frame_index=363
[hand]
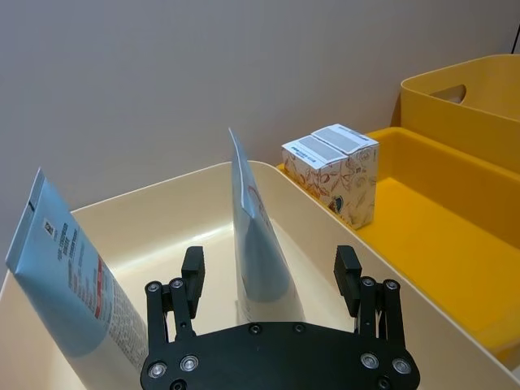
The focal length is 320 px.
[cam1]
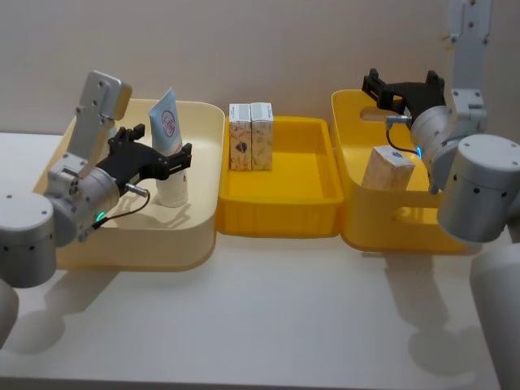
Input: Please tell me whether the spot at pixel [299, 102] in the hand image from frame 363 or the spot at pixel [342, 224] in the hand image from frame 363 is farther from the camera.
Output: the spot at pixel [299, 102] in the hand image from frame 363
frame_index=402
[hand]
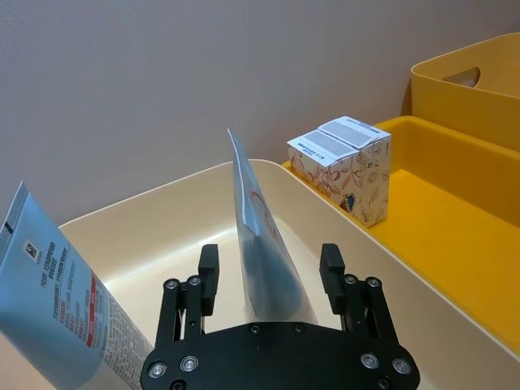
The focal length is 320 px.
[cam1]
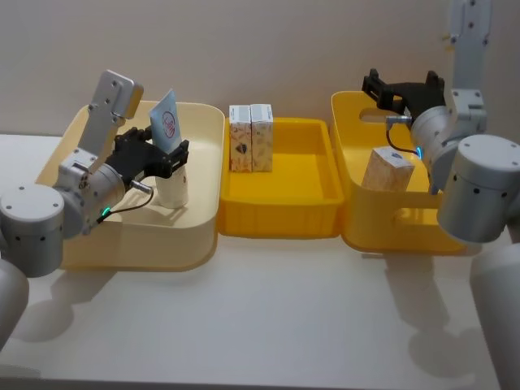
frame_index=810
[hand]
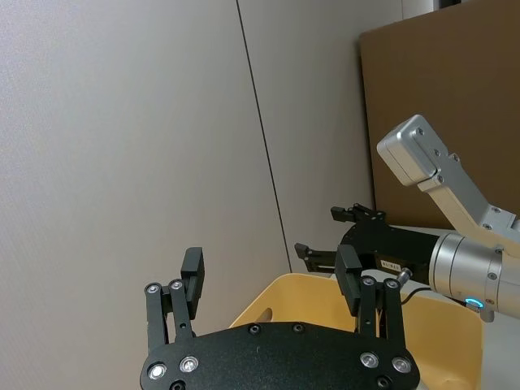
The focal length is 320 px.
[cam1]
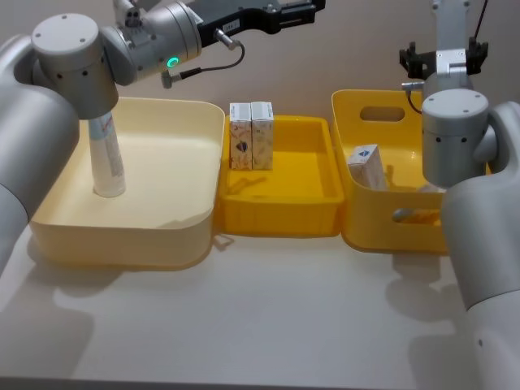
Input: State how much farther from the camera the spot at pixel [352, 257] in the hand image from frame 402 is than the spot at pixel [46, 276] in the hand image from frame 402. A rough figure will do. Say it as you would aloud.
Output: four inches
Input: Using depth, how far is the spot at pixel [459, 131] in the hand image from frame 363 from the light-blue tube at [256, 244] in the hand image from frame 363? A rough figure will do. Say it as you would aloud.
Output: twelve inches
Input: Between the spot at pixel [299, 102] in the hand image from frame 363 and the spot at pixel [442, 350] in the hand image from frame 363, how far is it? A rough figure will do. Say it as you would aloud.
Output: eleven inches
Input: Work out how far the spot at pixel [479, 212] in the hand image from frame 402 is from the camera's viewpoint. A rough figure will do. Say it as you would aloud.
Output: thirteen inches
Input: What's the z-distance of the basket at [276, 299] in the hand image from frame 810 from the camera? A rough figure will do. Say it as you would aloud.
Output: twenty-two inches
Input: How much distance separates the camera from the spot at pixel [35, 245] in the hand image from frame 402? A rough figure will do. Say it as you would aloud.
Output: five inches
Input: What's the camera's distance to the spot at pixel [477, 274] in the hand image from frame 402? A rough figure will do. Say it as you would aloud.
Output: eleven inches
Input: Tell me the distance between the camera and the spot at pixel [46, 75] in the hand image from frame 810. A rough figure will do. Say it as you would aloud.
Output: eleven inches
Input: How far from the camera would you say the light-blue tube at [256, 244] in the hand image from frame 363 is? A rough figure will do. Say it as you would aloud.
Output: five inches
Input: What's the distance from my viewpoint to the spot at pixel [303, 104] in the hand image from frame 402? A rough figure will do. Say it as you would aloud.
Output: fourteen inches
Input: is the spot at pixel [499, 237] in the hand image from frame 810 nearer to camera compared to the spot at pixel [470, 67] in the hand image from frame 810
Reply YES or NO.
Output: YES
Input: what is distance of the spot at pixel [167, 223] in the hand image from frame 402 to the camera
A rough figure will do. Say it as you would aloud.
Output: thirteen inches
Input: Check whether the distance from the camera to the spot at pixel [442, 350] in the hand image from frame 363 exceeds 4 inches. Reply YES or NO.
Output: YES
